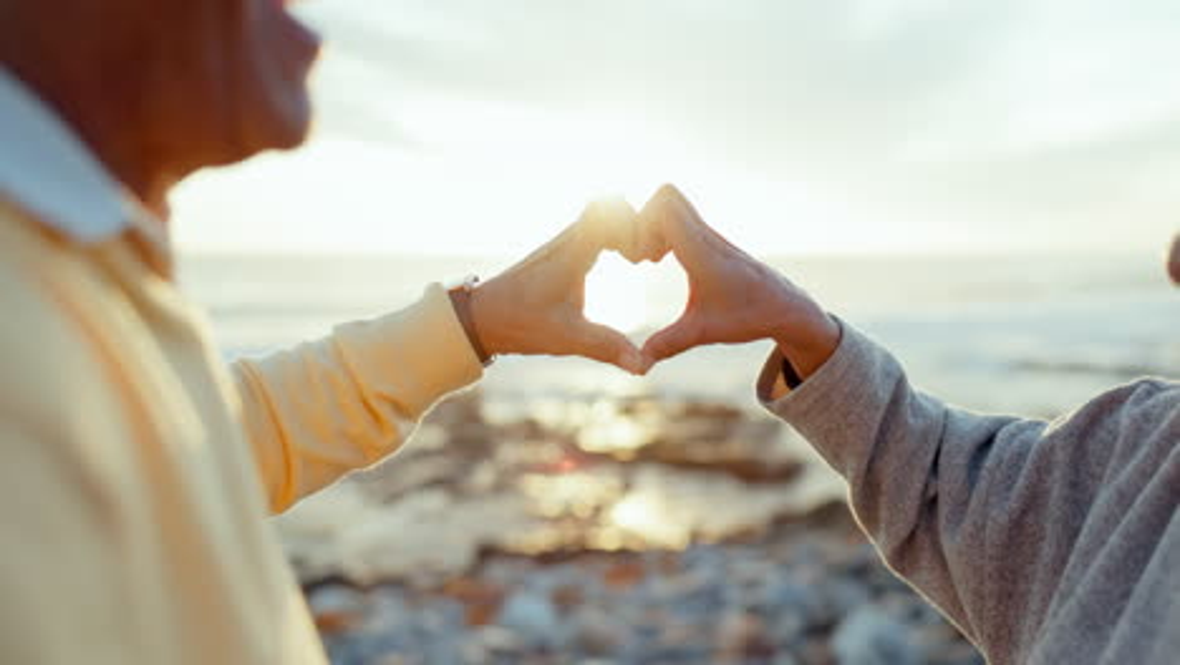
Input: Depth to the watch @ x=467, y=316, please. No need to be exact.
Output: 98 centimetres
